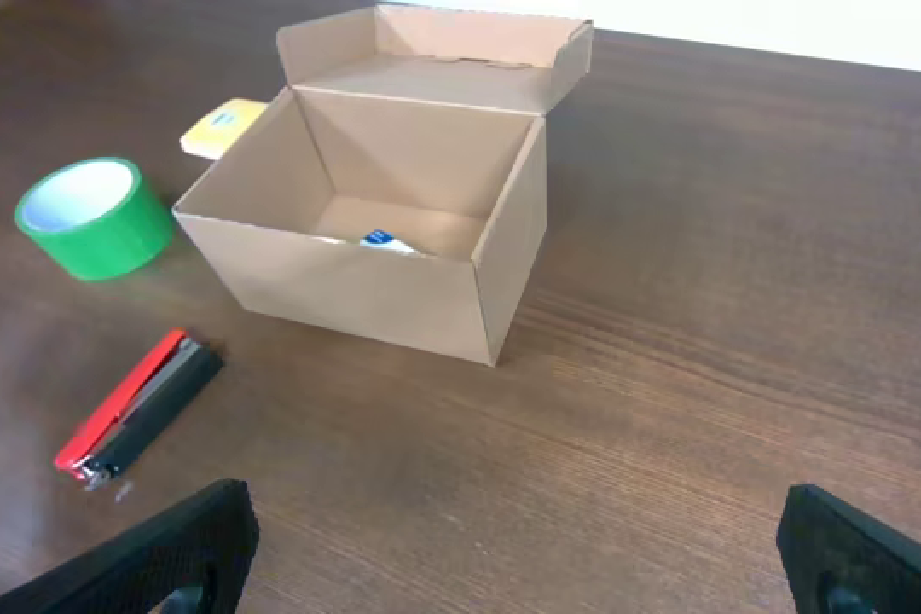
the green tape at pixel [98, 232] lateral position vs fingertips: Left: 31.3 cm.
lens-to-green tape at pixel [98, 232] distance: 40.5 cm.
